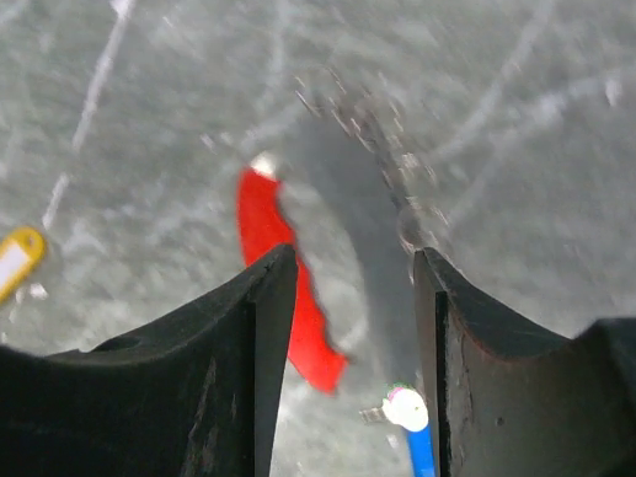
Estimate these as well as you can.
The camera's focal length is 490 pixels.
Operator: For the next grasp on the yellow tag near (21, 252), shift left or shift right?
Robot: left
